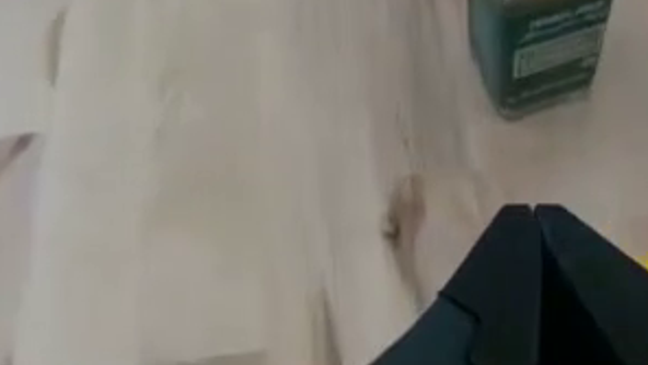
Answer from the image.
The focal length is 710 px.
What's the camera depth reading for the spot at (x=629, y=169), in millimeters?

266 mm.

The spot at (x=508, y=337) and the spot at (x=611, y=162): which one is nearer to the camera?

The spot at (x=508, y=337).

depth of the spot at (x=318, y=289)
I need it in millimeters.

271 mm.

